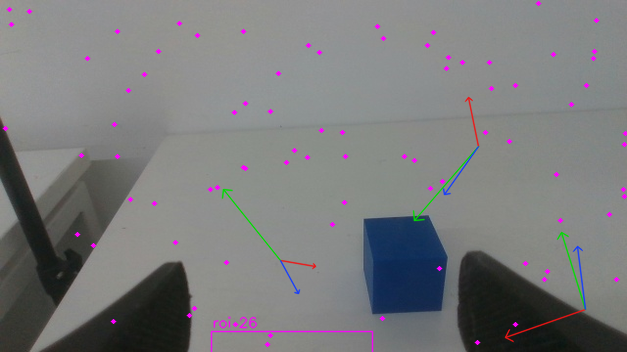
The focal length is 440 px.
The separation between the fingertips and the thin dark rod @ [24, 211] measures 38.5cm.
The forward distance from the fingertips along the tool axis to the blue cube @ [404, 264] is 15.4cm.
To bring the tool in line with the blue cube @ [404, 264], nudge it right.
